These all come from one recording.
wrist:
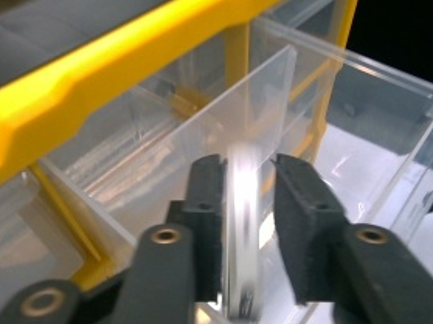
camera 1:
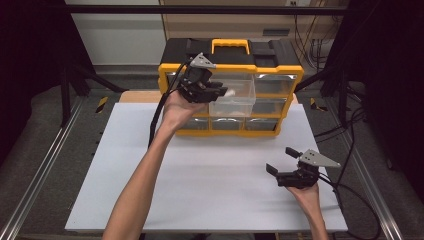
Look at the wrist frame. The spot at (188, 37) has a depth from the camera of 138 mm.
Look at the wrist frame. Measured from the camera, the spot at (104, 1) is 139 mm away.
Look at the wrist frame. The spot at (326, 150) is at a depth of 488 mm.
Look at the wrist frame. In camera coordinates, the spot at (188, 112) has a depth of 259 mm.
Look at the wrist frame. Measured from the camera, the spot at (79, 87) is 109 mm away.
